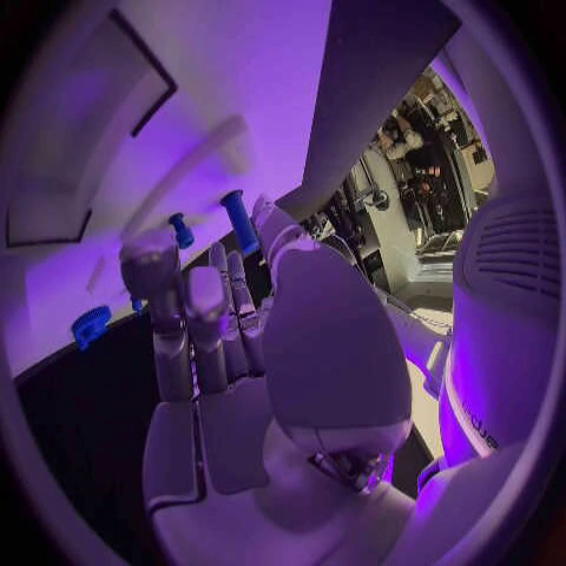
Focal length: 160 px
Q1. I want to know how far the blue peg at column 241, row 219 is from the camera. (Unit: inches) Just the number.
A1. 5.0

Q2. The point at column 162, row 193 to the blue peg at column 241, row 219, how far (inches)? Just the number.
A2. 2.5

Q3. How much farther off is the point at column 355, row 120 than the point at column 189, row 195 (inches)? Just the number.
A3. 1.1

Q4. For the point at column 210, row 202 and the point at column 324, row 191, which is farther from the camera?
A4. point at column 324, row 191

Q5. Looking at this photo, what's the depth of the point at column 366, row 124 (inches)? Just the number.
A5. 5.3

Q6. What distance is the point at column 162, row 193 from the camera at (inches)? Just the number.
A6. 2.9

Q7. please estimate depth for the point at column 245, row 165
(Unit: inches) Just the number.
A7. 4.3

